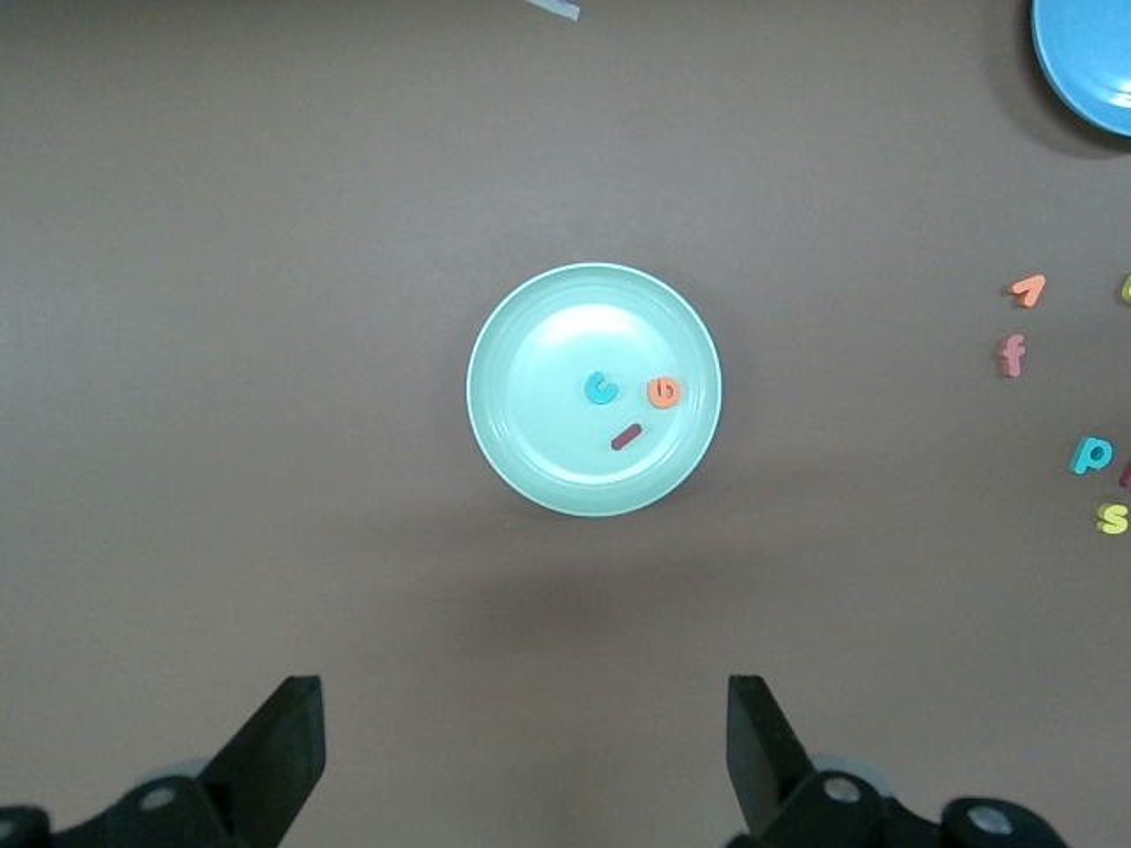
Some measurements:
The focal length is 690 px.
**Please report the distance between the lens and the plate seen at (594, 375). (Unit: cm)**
54.7 centimeters.

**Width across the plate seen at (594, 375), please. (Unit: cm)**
19.7 centimeters.

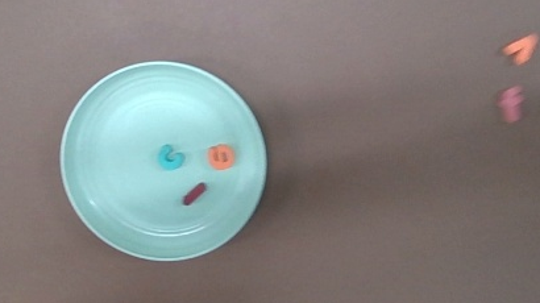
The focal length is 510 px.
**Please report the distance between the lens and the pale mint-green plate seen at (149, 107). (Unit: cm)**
50.3 centimeters.

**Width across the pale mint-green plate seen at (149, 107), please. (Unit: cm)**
19.7 centimeters.

